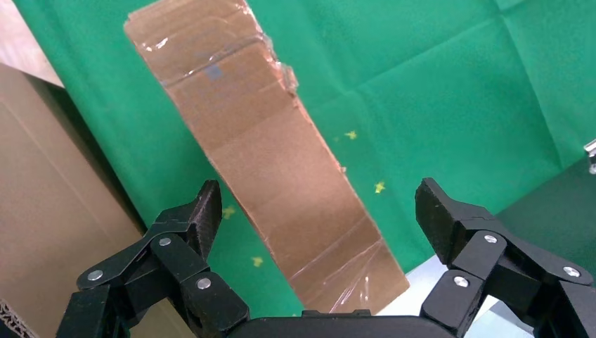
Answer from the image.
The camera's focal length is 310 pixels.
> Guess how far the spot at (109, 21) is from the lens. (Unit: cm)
About 31.6 cm.
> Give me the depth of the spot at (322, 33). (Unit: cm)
The depth is 36.8 cm.
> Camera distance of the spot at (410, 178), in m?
The depth is 0.414 m.
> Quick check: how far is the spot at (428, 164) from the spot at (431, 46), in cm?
Just about 15.7 cm.
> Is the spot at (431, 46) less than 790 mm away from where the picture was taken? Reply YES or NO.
YES
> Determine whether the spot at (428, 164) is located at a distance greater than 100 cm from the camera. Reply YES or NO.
NO
